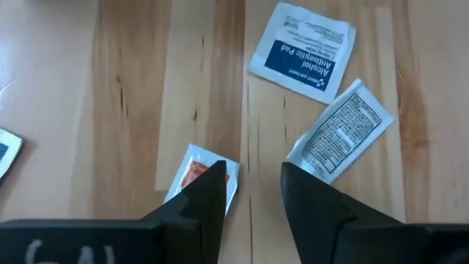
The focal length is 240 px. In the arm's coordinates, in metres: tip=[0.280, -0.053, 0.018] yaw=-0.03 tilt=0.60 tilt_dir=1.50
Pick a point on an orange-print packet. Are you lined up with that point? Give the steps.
Orange-print packet: at (192, 170)
Going straight down, the gripper lands at: (255, 177)
Gap right in the image ~ -0.033 m
Gap up in the image ~ 0.004 m
Image right, in the arm's axes = (cos(yaw), sin(yaw)) = (cos(-0.03), sin(-0.03)) = (1.000, -0.030)
Image up, in the arm's axes = (-sin(yaw), cos(yaw)) = (0.030, 1.000)
Move = gap right * image right + gap up * image up = -0.033 * (1.000, -0.030) + 0.004 * (0.030, 1.000) = (-0.033, 0.005) m
Goal = tip + move = (0.280, -0.053) + (-0.033, 0.005) = (0.247, -0.048) m
Length of the move = sqrt((-0.033)**2 + 0.005**2) = 0.033 m
Lined up (within 0.02 m)? 0.033 >= 0.02, so no
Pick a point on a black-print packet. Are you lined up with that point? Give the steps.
Black-print packet: at (341, 139)
Going straight down, the gripper lands at: (255, 177)
Gap right in the image ~ 0.046 m
Gap up in the image ~ 0.019 m
Image right, in the arm's axes = (cos(yaw), sin(yaw)) = (cos(-0.03), sin(-0.03)) = (1.000, -0.030)
Image up, in the arm's axes = (-sin(yaw), cos(yaw)) = (0.030, 1.000)
Move = gap right * image right + gap up * image up = 0.046 * (1.000, -0.030) + 0.019 * (0.030, 1.000) = (0.047, 0.018) m
Goal = tip + move = (0.280, -0.053) + (0.047, 0.018) = (0.327, -0.035) m
Length of the move = sqrt(0.047**2 + 0.018**2) = 0.050 m
Lined up (within 0.02 m)? 0.050 >= 0.02, so no
